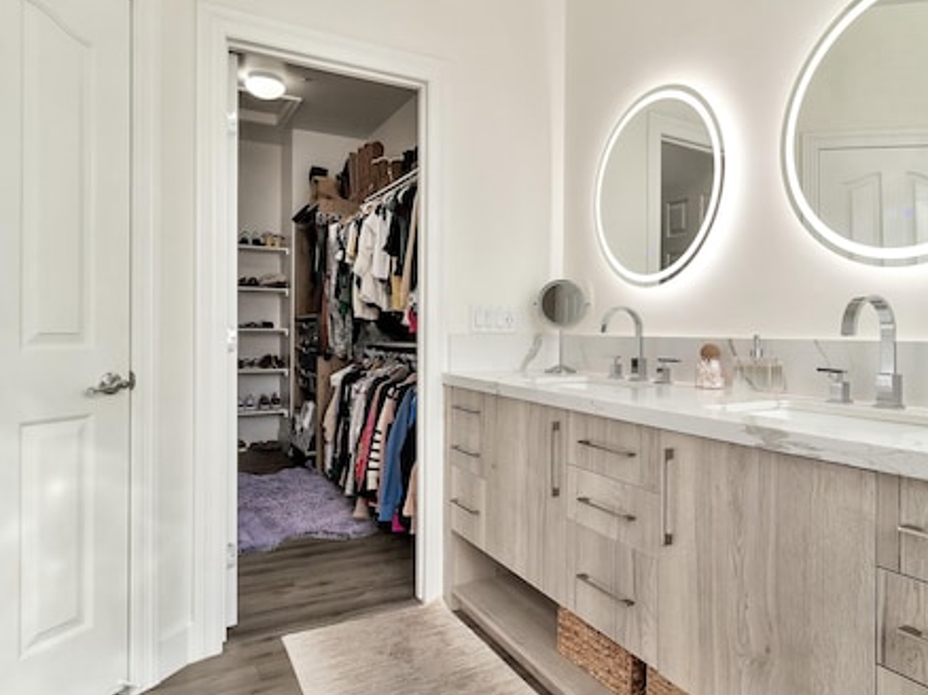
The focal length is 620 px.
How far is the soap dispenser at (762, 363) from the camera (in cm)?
181.3
